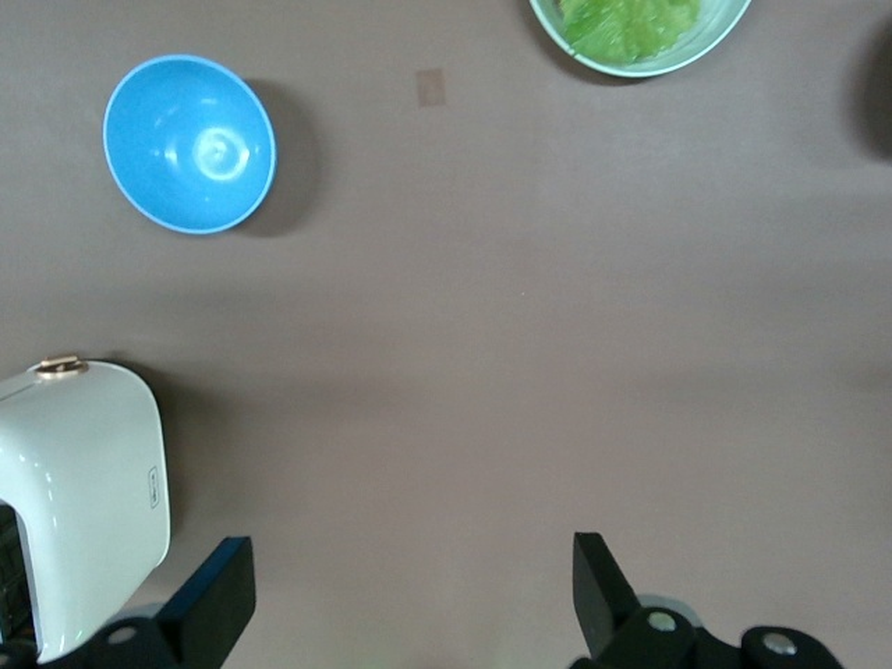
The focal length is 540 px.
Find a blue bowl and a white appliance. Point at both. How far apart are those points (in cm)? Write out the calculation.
Blue bowl: at (187, 131), depth ≈ 45.8 cm
White appliance: at (81, 445), depth ≈ 42.6 cm
Difference in the image plane ≈ 27.1 cm
Depth difference = 45.8 - 42.6 = 3.2 cm
Distance = sqrt(difference in the image plane^2 + depth difference^2) = sqrt(27.1^2 + 3.2^2) = 27.3 cm
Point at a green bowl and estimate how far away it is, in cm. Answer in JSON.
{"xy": [691, 49], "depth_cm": 44.4}
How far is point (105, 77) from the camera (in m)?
0.460
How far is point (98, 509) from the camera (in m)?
0.437
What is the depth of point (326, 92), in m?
0.467
